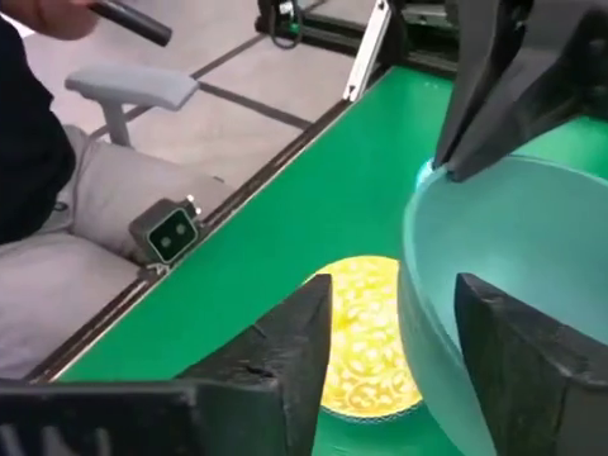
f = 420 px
**Question:** Tell me if the teal bowl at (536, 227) is further right than the fingers. Reply YES or NO.
**Answer:** YES

**Question:** How far must you still advance to be level with the teal bowl?
**Answer:** 8.2 cm or so.

